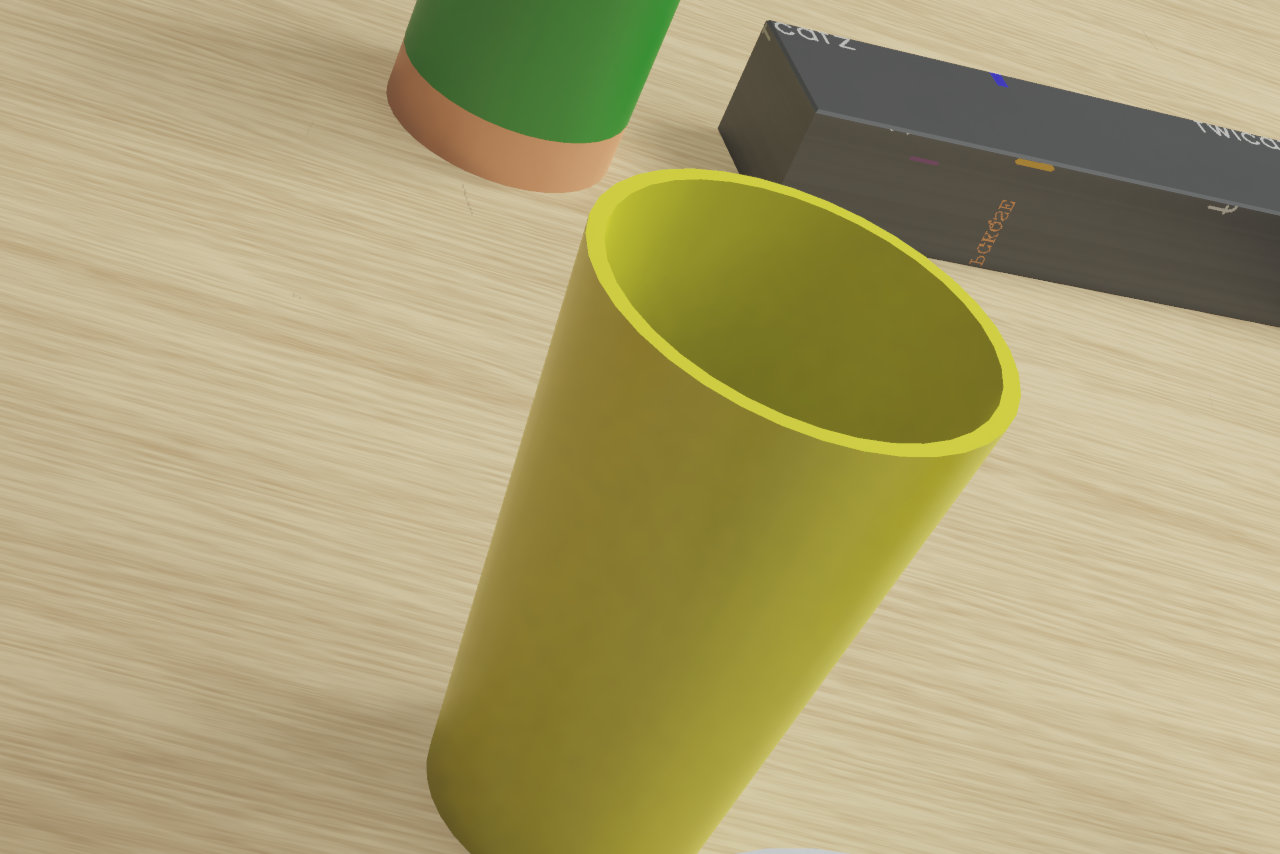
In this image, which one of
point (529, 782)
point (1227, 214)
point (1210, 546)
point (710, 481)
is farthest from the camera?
point (1227, 214)

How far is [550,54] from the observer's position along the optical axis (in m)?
0.58

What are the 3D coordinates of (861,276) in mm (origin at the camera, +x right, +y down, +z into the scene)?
(37, -25, 402)

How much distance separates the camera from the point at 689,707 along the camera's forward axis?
1.242ft

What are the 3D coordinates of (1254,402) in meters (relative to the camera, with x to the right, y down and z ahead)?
(0.166, -0.007, 0.655)

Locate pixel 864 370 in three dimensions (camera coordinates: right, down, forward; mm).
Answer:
(38, -9, 406)

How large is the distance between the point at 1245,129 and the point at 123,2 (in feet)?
1.29

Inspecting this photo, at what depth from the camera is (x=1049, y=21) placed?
82.6 centimetres

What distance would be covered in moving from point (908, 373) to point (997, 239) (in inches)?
10.26

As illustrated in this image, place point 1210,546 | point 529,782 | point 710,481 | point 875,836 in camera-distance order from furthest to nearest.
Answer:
point 1210,546
point 875,836
point 529,782
point 710,481

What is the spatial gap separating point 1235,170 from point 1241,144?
21mm

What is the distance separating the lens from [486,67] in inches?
22.89

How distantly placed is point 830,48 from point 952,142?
0.145ft

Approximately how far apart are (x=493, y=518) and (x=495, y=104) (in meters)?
0.14

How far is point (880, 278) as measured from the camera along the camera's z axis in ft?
1.31

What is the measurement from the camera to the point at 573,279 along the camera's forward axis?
0.37 metres

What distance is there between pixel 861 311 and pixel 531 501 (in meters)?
0.07

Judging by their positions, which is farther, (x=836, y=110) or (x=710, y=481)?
(x=836, y=110)

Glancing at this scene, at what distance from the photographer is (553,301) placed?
0.56 meters

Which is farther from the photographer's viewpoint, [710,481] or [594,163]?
[594,163]

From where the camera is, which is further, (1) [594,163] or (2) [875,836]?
(1) [594,163]

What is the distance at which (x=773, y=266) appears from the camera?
1.328 ft

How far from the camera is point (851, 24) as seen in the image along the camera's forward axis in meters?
0.76
